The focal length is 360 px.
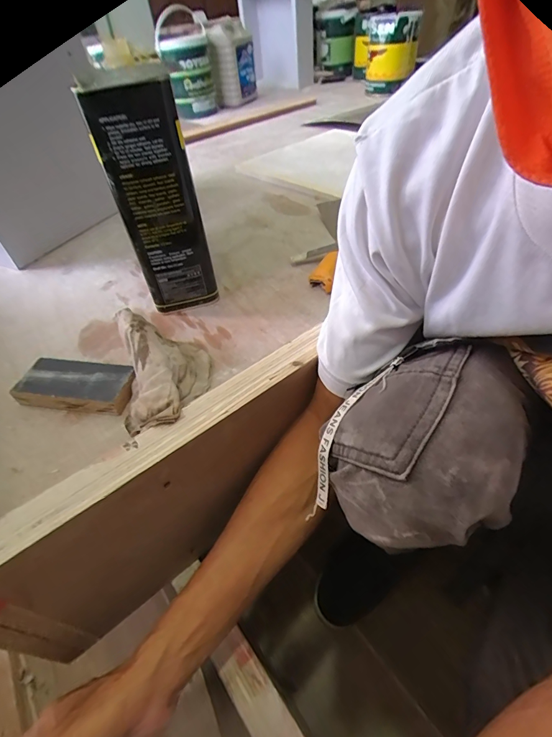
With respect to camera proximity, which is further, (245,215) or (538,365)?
(245,215)

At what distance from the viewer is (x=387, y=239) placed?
24.7cm

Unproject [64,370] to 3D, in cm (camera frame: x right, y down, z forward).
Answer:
(-23.3, 0.2, 39.9)

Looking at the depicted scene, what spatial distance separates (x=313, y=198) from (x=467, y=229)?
1.841 feet

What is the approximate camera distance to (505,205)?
19.4 cm

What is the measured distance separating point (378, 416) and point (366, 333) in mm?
90

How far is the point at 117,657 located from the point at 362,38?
2.247 metres

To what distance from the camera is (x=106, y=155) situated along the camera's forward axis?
14.05 inches

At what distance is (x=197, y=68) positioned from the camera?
56.95 inches

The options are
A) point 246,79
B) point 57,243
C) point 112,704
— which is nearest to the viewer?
point 112,704

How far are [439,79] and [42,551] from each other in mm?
394

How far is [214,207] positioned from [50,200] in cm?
28.5

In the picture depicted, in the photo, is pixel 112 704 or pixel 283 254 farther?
pixel 283 254

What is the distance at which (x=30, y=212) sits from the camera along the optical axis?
534mm

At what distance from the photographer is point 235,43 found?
4.952 ft

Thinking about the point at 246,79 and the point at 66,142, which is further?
the point at 246,79

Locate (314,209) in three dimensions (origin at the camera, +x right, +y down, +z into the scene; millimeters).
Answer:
(71, -295, 673)

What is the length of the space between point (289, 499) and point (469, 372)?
0.637 feet

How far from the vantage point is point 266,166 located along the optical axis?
0.890 m

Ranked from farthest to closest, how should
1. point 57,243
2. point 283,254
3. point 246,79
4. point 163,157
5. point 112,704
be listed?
point 246,79 > point 57,243 > point 283,254 > point 163,157 > point 112,704

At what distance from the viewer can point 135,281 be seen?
0.557 meters

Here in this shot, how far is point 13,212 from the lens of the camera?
0.521 m

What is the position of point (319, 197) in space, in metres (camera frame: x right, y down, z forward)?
(0.086, -0.334, 0.708)
